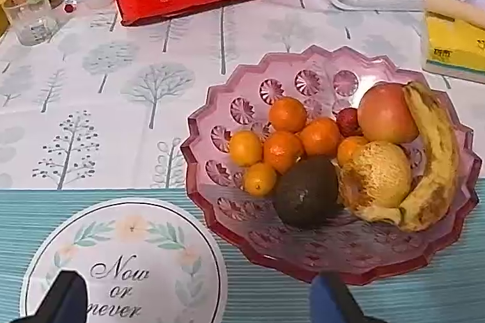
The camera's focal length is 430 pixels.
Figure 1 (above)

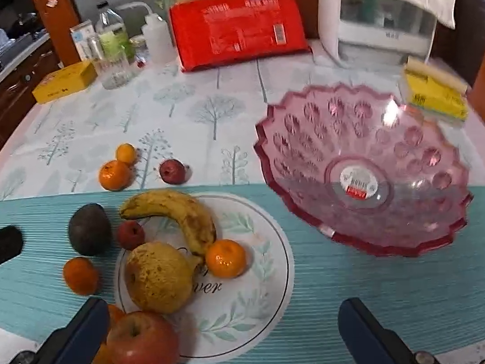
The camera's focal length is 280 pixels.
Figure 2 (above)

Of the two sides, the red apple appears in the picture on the left.
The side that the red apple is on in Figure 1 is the right.
